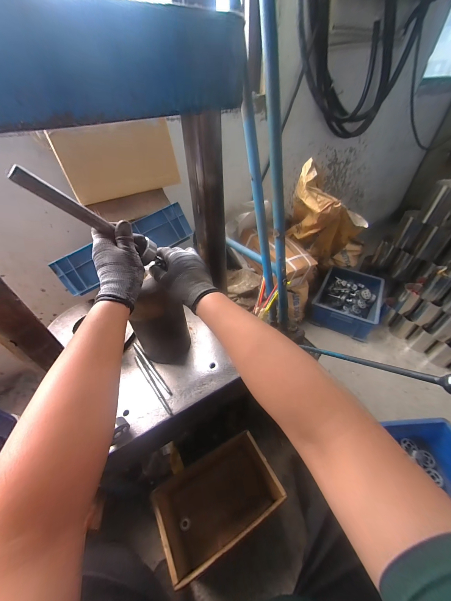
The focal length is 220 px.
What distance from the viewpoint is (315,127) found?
3.547ft

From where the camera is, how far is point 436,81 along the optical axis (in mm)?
1447

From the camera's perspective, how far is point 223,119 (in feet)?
2.932

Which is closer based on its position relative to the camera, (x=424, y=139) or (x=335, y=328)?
(x=335, y=328)

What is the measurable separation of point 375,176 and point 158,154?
1.546 m

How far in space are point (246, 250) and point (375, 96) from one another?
1128mm

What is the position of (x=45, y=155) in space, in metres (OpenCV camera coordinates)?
(-0.545, -0.438, 0.678)

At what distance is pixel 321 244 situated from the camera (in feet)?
3.813

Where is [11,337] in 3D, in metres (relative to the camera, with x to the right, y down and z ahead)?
(-0.354, 0.062, 0.371)

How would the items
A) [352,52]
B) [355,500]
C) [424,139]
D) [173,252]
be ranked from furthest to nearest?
[424,139], [352,52], [173,252], [355,500]

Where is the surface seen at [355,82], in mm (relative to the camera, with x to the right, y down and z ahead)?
(555, -932, 956)

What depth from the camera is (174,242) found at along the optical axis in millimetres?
748

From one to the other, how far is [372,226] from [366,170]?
2.336 feet

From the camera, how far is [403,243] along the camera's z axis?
114.5 centimetres

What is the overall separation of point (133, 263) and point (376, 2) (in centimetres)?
132.9

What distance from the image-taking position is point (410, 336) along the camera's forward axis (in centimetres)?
109.0

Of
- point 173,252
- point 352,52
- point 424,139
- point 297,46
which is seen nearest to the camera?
point 173,252

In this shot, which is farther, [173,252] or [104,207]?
[104,207]

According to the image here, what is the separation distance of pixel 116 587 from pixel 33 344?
1.292ft

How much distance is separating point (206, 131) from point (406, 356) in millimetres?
1271

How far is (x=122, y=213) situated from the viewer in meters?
0.702

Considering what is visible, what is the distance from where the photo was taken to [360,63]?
3.018 ft

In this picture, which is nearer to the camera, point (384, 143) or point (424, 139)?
point (384, 143)
